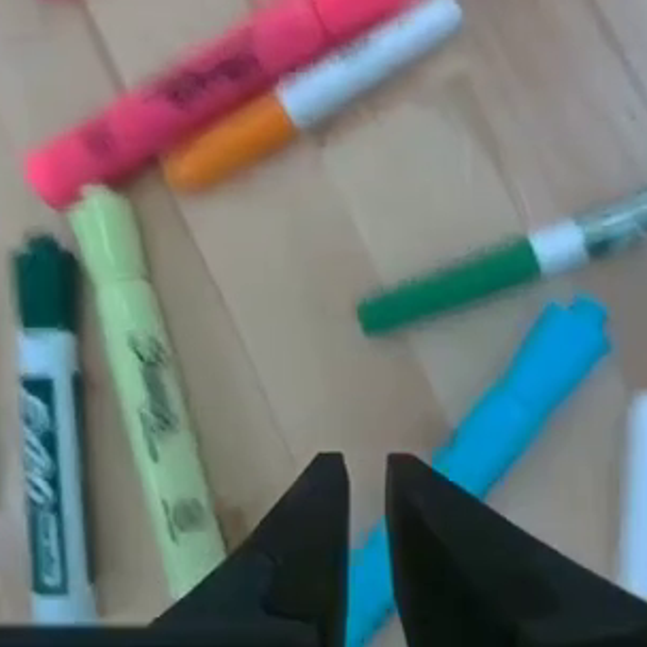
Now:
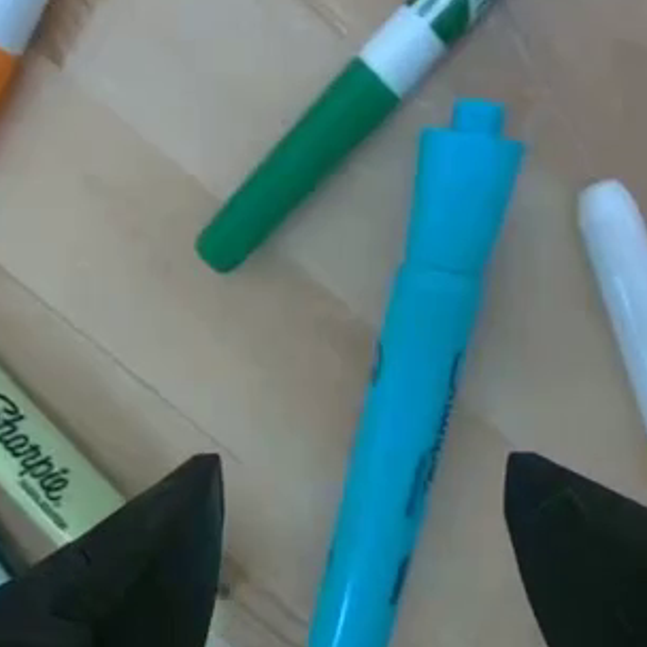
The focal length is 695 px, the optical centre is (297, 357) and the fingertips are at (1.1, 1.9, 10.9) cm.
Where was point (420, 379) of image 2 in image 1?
[473, 469]
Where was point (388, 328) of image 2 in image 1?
[464, 424]
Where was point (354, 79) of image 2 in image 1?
[517, 250]
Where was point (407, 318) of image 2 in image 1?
[482, 425]
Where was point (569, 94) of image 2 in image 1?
out of view
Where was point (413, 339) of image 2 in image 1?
[480, 441]
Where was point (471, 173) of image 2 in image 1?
[570, 346]
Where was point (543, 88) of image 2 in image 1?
[638, 313]
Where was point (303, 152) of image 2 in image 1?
[461, 278]
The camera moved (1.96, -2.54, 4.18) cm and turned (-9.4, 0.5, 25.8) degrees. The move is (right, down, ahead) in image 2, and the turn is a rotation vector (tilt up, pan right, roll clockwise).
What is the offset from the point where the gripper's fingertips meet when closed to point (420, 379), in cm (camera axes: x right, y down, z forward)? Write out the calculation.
Same point in image 1: (473, 469)
Lens distortion: small
With the camera's turn undone = (473, 469) rotated by (9.4, -0.5, -25.8) degrees = (472, 272)
Disparity in y = 272 - 379 = -107 px
Pixels from centre = 272 - 357 = -85 px
Depth = (focal length × move down - pixels from centre × move ahead) / disparity = (695 × (-2.54) - (-85) × 4.18) / (-107) = (-1765.3 - (-355.3)) / (-107) = -1410 / (-107) = 13.2 cm
Right of the camera = (x - centre x) × depth / focal length = (420 - 297) × 13.2 / 695 = 2.3 cm
Down from the camera = (y - centre y) × depth / focal length = (379 - 357) × 13.2 / 695 = 0.4 cm
Offset = (right, down, depth) - fingertips = (2.3, 0.4, 13.2) - (1.1, 1.9, 10.9) = (1.2, -1.5, 2.3) cm
Would closing now pinch that exact spot? no
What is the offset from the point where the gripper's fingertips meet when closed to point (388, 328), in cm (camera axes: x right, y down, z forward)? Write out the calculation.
Same point in image 1: (464, 424)
Lens distortion: small
With the camera's turn undone = (464, 424) rotated by (9.4, -0.5, -25.8) degrees = (446, 235)
Disparity in y = 235 - 328 = -93 px
Pixels from centre = 235 - 357 = -122 px
Depth = (focal length × move down - pixels from centre × move ahead) / disparity = (695 × (-2.54) - (-122) × 4.18) / (-93) = (-1765.3 - (-509.96)) / (-93) = -1255.34 / (-93) = 13.5 cm
Right of the camera = (x - centre x) × depth / focal length = (388 - 297) × 13.5 / 695 = 1.8 cm
Down from the camera = (y - centre y) × depth / focal length = (328 - 357) × 13.5 / 695 = -0.6 cm
Offset = (right, down, depth) - fingertips = (1.8, -0.6, 13.5) - (1.1, 1.9, 10.9) = (0.7, -2.5, 2.6) cm
Would closing now pinch that exact spot? no
